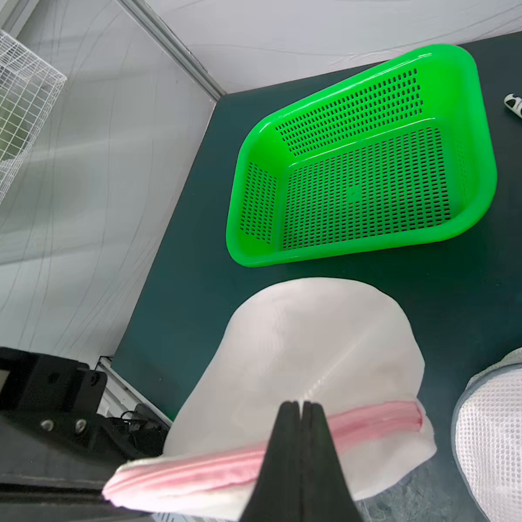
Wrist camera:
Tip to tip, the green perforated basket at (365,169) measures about 373 mm.
